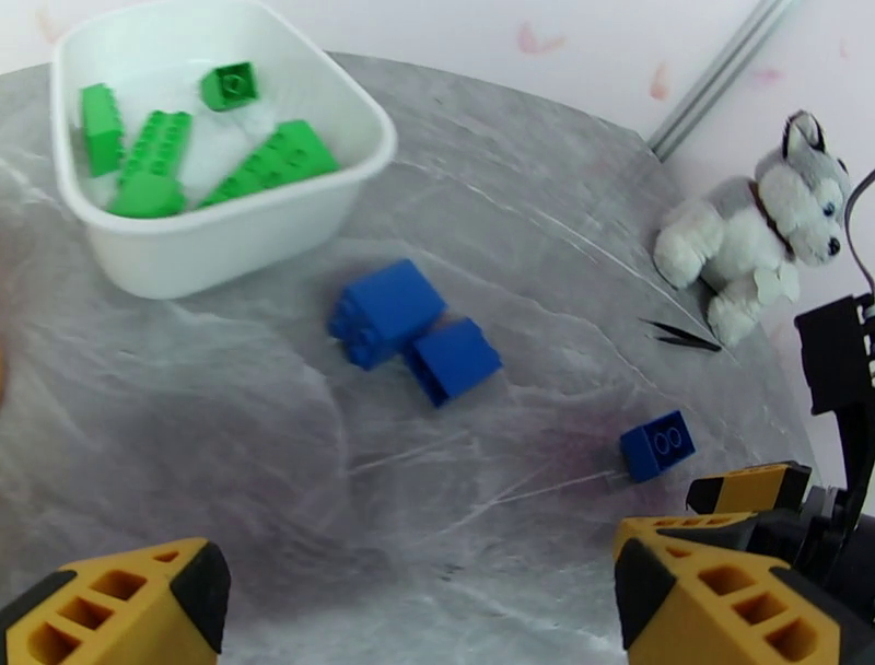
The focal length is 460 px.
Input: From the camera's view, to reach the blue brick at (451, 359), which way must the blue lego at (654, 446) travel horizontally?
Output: left
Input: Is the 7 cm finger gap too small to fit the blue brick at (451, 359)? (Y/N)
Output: N
